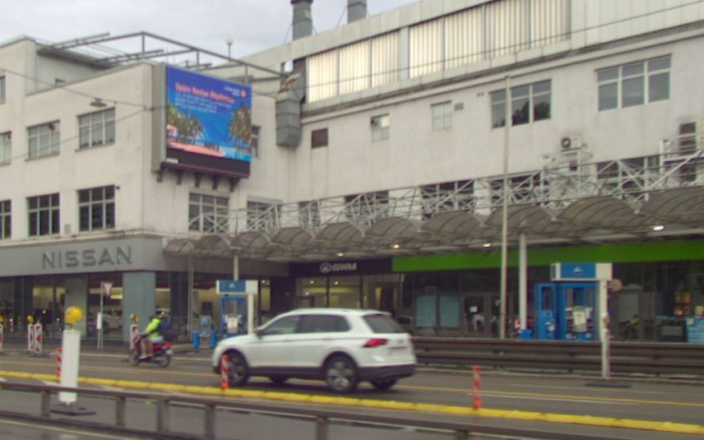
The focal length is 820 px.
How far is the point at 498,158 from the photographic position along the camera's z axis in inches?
1580

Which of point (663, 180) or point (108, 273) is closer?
point (663, 180)

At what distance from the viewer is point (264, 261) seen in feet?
147

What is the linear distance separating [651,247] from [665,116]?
200 inches

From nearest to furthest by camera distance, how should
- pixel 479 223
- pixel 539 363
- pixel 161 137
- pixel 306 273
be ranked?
1. pixel 539 363
2. pixel 479 223
3. pixel 161 137
4. pixel 306 273

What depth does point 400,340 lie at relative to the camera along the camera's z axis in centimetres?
1552

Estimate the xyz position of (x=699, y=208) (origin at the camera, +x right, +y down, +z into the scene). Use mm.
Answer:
(11231, -268, 30293)

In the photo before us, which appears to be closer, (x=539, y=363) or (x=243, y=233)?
(x=539, y=363)

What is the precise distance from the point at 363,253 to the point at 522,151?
835cm

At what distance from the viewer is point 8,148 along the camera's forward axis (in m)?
51.5

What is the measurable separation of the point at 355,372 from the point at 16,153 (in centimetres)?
3425

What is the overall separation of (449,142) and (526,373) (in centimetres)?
2002

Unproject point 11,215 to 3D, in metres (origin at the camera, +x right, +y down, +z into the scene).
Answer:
(-18.95, -0.43, 43.58)

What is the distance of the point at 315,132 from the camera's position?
4675 cm

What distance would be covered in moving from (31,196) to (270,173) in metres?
13.3

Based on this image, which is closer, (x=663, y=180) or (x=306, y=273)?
(x=663, y=180)

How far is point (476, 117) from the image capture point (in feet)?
134

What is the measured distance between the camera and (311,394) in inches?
631

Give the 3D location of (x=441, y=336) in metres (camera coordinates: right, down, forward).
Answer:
(1.62, 2.14, 15.94)

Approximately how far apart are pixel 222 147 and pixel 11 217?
12.9 metres

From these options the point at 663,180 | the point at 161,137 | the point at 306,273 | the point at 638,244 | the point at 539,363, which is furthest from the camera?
the point at 306,273

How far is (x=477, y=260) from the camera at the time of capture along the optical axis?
39783 mm

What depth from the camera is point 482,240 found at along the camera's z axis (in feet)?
111
